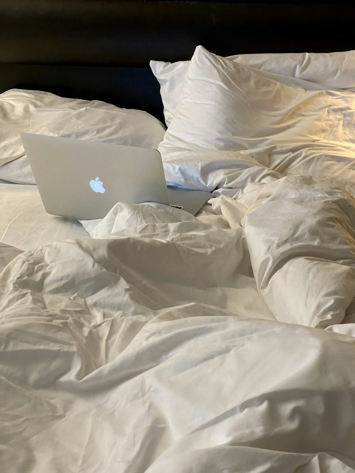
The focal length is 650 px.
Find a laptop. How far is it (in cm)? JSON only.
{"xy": [100, 177], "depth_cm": 137.9}
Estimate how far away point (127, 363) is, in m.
0.95
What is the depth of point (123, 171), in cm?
136.0
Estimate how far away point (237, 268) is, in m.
1.23
